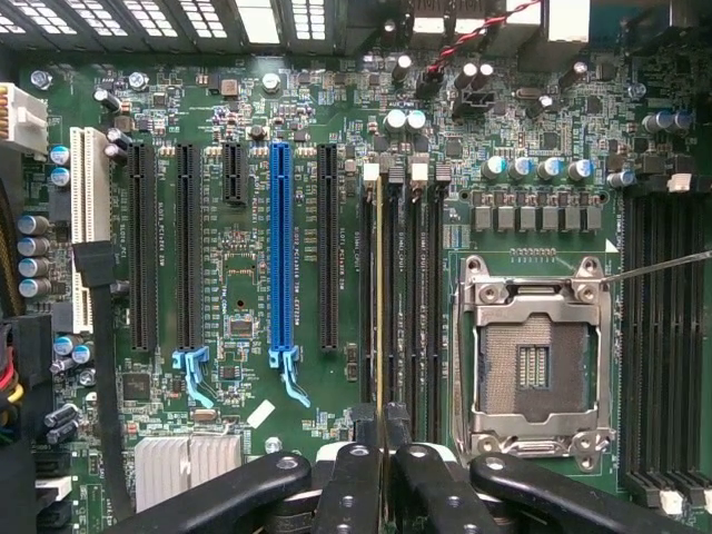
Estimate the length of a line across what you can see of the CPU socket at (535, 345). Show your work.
True size: about 8.5 cm
Opposite edges: (534, 277), (537, 457)
Apparent size = sqrt((537 - 534)^2 + (457 - 277)^2) = 180 px
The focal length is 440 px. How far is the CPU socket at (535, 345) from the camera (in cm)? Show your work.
Distance = focal length * true size / apparent size = 440 * 8.5 / 180 = 20.8 cm
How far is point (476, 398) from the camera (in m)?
0.20
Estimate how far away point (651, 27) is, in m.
0.19
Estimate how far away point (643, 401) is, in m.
0.21
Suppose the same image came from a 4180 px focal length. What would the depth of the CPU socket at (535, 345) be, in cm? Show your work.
Distance = focal length * true size / apparent size = 4180 * 8.5 / 180 = 197.4 cm
